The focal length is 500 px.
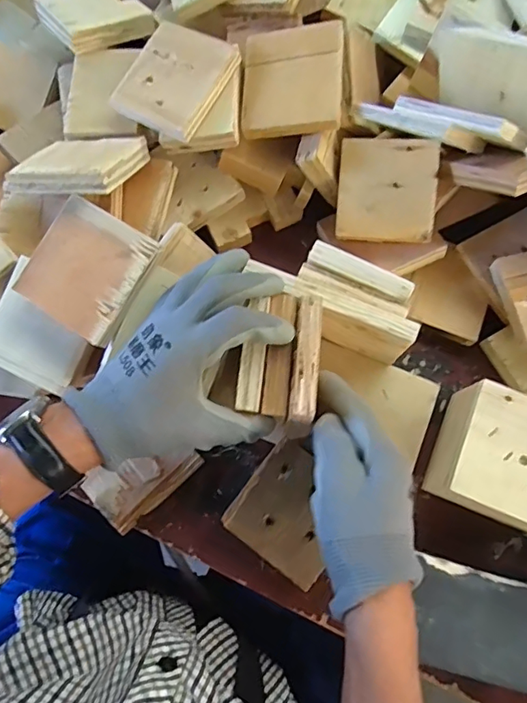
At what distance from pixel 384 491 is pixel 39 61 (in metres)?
0.529

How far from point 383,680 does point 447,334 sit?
29.0 centimetres

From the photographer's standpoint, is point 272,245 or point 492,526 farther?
point 272,245

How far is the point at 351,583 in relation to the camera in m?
0.305

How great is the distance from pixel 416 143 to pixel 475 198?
0.336ft

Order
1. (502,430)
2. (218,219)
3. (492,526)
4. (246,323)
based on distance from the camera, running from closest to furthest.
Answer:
(246,323), (502,430), (492,526), (218,219)

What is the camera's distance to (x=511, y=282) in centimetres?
43.5

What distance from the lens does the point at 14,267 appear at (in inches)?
16.25

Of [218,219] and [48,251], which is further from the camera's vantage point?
[218,219]

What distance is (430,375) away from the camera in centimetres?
46.5

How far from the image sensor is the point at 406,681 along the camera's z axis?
0.953ft

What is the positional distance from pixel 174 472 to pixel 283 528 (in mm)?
104

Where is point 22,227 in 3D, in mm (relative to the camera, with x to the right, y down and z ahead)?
(-212, -109, 444)

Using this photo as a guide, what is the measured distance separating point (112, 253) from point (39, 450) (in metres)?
0.156

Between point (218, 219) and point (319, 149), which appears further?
point (218, 219)

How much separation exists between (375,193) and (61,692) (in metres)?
0.440

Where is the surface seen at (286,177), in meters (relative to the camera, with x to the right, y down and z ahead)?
(0.022, -0.168, 0.483)

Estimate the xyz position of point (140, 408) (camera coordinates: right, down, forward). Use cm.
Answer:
(-8.0, 3.7, 32.8)

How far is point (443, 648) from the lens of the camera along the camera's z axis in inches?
14.84

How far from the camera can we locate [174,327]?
1.107 ft

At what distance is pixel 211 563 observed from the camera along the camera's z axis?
42.4 centimetres

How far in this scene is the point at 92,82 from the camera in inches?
18.52

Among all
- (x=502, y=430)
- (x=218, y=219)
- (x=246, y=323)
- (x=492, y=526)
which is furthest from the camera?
(x=218, y=219)
